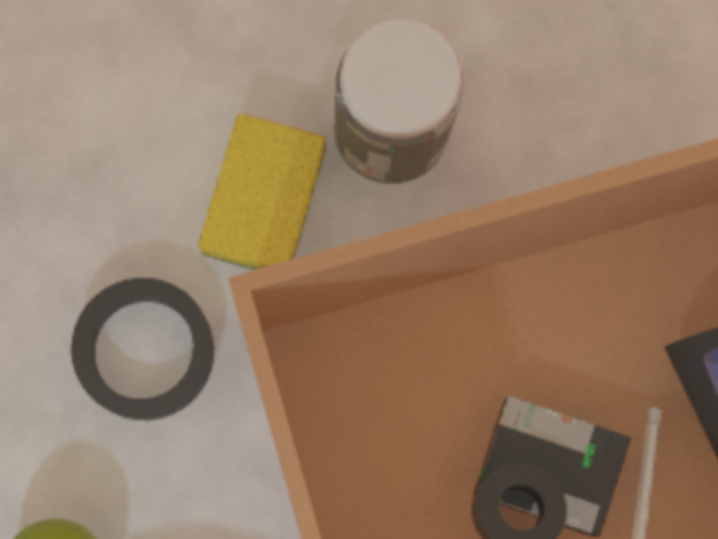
Find the distance between the spot at (243, 295) and the camera. Give it in centimeters. Number only.
82.9
Work out how far the spot at (527, 331) is from the spot at (625, 525). Give it in centimeters. Number only.
15.8
Depth estimate for the spot at (272, 250), please. Give it in centimeters. Number only.
98.1
How far does the spot at (598, 227) lie from the point of view of this shot, in centimeters? Number only.
98.2
what depth is the spot at (625, 525) at
Give it in centimeters. Number only.
97.3
Check whether the distance from the camera to the spot at (382, 423) exceeds 200 centimeters. (Y/N)
N
What's the range from the camera to the spot at (639, 397), in centimeters? Number only.
99.2
